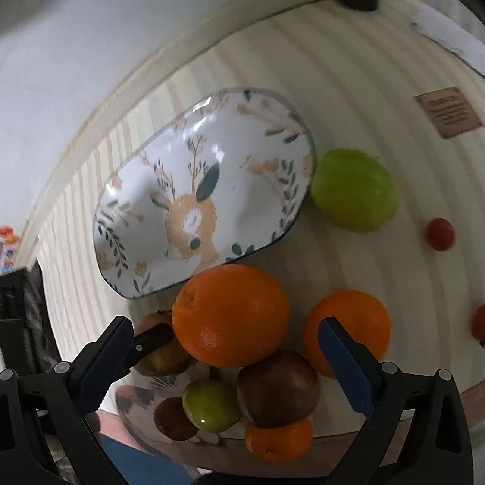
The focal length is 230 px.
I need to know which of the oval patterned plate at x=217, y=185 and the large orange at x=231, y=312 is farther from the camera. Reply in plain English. In terms of distance to the camera, between the oval patterned plate at x=217, y=185 and the large orange at x=231, y=312 the larger belongs to the oval patterned plate.
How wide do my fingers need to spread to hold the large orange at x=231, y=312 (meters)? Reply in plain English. In reality, the large orange at x=231, y=312 is 0.078 meters wide.
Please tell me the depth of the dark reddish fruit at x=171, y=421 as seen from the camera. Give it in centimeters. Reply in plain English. The dark reddish fruit at x=171, y=421 sits 19.0 centimeters from the camera.
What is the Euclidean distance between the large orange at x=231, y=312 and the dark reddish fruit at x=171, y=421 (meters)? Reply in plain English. The large orange at x=231, y=312 and the dark reddish fruit at x=171, y=421 are 0.164 meters apart.
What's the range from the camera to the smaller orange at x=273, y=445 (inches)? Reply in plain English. The smaller orange at x=273, y=445 sits 5.4 inches from the camera.
